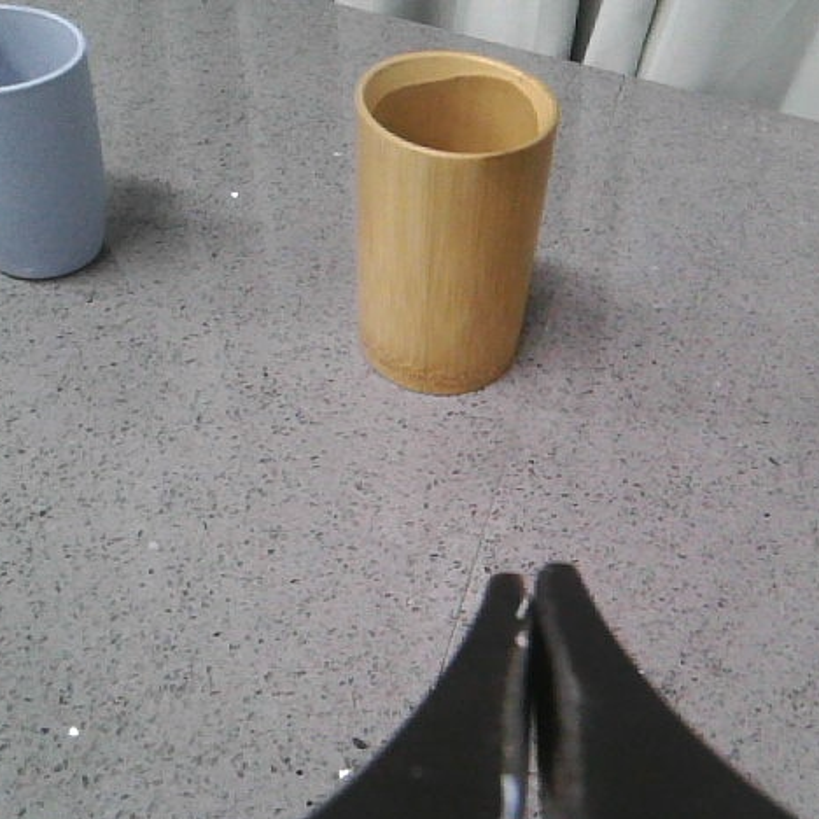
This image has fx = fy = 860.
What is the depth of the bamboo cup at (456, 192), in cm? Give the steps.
True span ≈ 14.7 cm
Endpoints: (456, 53), (456, 392)
Span in the image = 392 - 53 = 339 px
Distance = focal length × true span / span in the image = 860 × 14.7 / 339 = 37.3 cm
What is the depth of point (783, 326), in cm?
47.7
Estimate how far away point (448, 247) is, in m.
0.343
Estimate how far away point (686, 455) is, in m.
0.402
